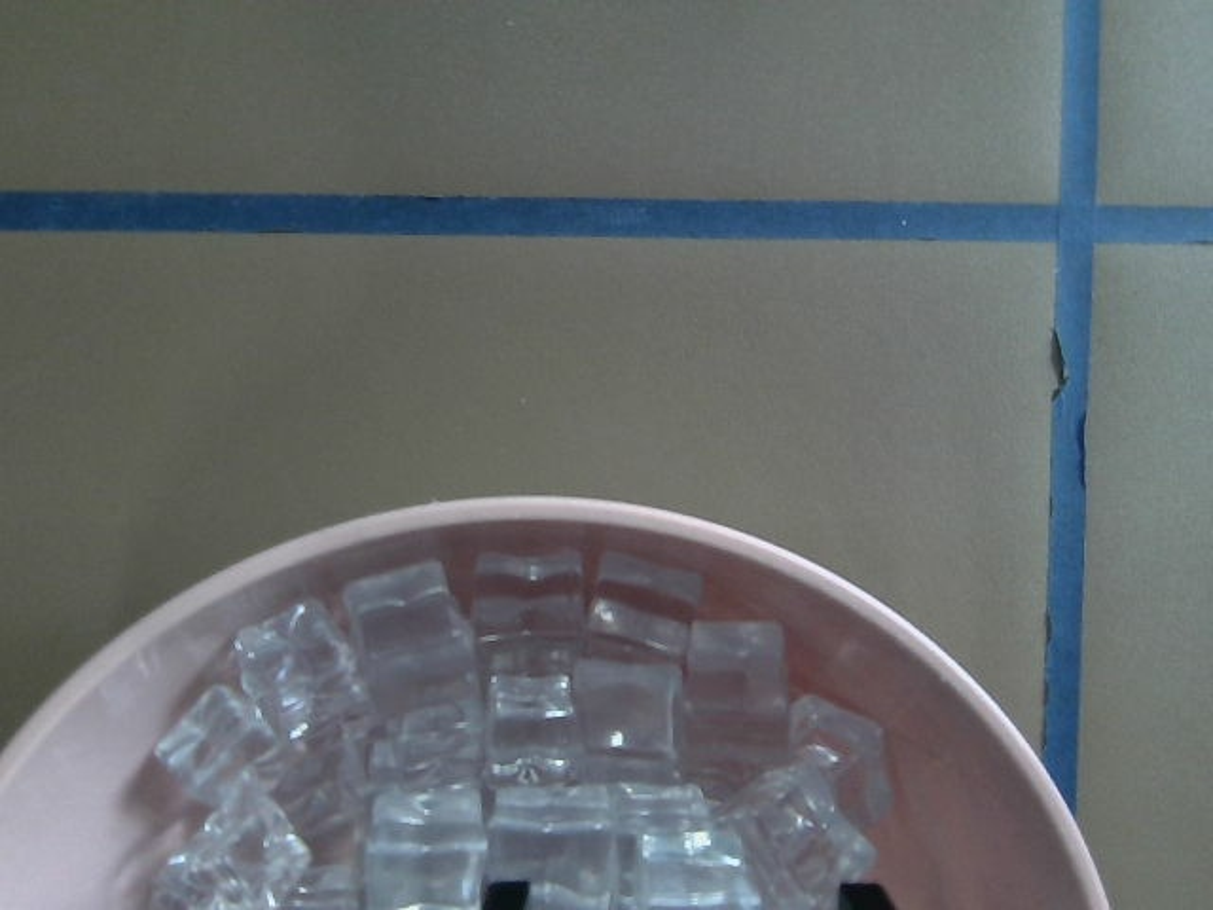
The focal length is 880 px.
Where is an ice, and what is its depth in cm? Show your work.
Position in the image: (427, 842)
Edge pixels: (366, 848), (486, 848)
Size in the image = 486 - 366 = 120 px
Actual size ≈ 2.4 cm
Depth = focal length * actual size / size in the image = 880 * 2.4 / 120 = 17.6 cm
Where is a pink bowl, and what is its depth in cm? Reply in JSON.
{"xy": [978, 833], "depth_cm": 16.8}
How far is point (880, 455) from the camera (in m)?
0.24
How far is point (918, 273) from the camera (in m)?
0.23
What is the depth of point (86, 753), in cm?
15.2
